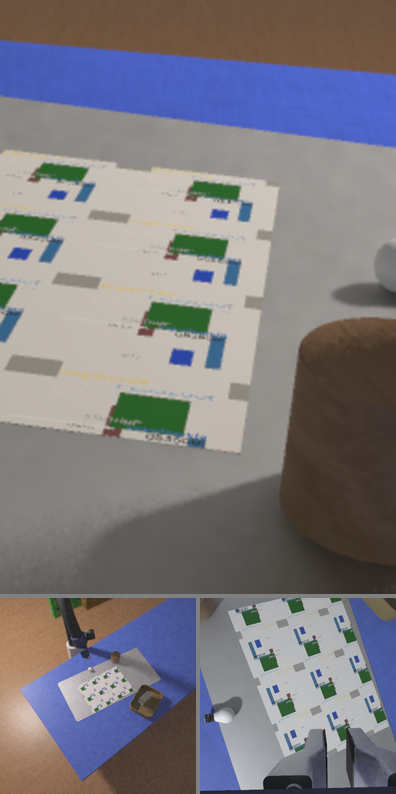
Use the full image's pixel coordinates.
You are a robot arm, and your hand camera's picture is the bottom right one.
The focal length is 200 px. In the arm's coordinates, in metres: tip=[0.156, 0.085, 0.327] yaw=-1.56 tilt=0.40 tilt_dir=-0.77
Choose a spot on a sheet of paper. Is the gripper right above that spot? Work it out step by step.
Sheet of paper: pixel (309, 669)
Spot straight below the gripper: (280, 720)
Error right in the picture ≈ 0.053 m
Error up in the picture ≈ 0.090 m
Picture right, in the arm's axes = (cos(yaw), sin(yaw)) = (cos(-1.56), sin(-1.56)) = (0.011, -1.000)
Picture up, in the arm's axes = (-sin(yaw), cos(yaw)) = (1.000, 0.011)
Move = error right × picture right + error up × picture up = 0.053 × (0.011, -1.000) + 0.090 × (1.000, 0.011) = (0.091, -0.052) m
Target = tip + move = (0.156, 0.085) + (0.091, -0.052) = (0.247, 0.033) m
Length of the move = √(0.091² + (-0.052)²) = 0.105 m
Lined up (within 0.02 m)? 0.105 ≥ 0.02, so no
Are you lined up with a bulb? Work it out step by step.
Bulb: pixel (220, 716)
Spot straight below the gripper: (280, 720)
Error right in the picture ≈ -0.092 m
Error up in the picture ≈ 0.012 m
Picture right, in the arm's axes = (cos(yaw), sin(yaw)) = (cos(-1.56), sin(-1.56)) = (0.011, -1.000)
Picture up, in the arm's axes = (-sin(yaw), cos(yaw)) = (1.000, 0.011)
Move = error right × picture right + error up × picture up = -0.092 × (0.011, -1.000) + 0.012 × (1.000, 0.011) = (0.011, 0.092) m
Target = tip + move = (0.156, 0.085) + (0.011, 0.092) = (0.167, 0.177) m
Length of the move = √(0.011² + 0.092²) = 0.093 m
Lined up (within 0.02 m)? 0.093 ≥ 0.02, so no
